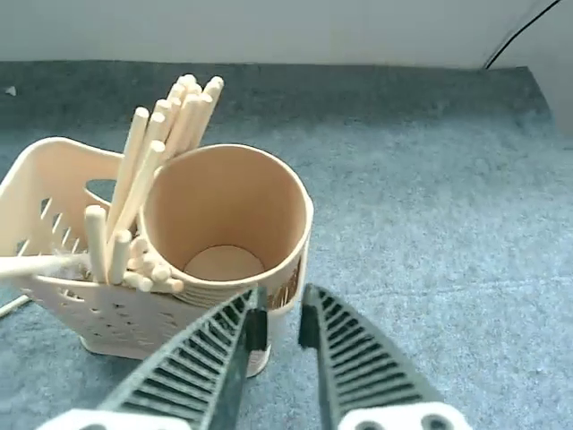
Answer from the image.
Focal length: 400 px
Tell me the distance between the camera and the spot at 108,157. Tell me briefly. -> It's about 22.5cm away.
What depth does the camera see the spot at 233,118 at? Tell me briefly. -> Close to 44.5cm.
Which one is farther, camera-wise: the basket at 36,179 or the cup at 225,216? Tell me briefly. -> That's the cup.
Tell me which of the spot at 56,374 and the spot at 38,54 is more distant from the lens. Tell me briefly. -> The spot at 38,54 sits farther back.
the spot at 106,276 or the spot at 543,379 nearer to camera
Tell me briefly. -> The spot at 106,276, by the look of it.
What's the camera's distance to the spot at 535,64? Tell me briefly. -> Around 56.4cm.
